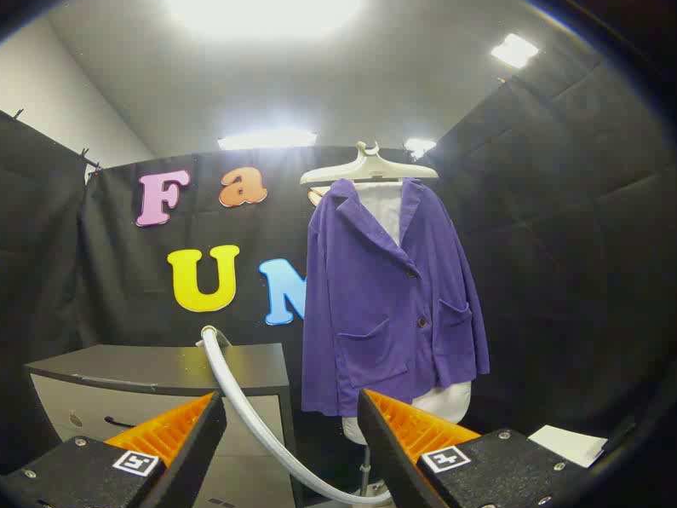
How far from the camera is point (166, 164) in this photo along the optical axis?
1.126 meters

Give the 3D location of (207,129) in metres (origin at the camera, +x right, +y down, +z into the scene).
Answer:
(-1.267, -1.512, 2.390)

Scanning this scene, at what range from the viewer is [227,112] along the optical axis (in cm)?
220.3

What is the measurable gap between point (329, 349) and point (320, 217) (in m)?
0.349

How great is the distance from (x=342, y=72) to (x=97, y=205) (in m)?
2.099

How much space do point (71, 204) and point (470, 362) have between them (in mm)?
1668

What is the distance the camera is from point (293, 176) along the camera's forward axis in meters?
1.230

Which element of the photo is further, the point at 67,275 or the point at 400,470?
the point at 67,275

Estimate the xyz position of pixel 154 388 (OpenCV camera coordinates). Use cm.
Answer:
(-27.1, 23.2, 30.8)

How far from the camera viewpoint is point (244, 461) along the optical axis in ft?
1.111

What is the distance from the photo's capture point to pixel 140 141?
6.998ft

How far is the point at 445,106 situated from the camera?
2273mm

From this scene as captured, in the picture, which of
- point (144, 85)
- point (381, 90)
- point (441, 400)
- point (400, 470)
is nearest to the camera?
point (400, 470)

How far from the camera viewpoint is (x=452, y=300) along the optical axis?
0.593 metres

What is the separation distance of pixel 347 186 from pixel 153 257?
908 millimetres

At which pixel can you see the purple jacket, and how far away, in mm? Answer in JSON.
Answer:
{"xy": [387, 300], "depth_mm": 615}

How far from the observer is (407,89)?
207.9 cm
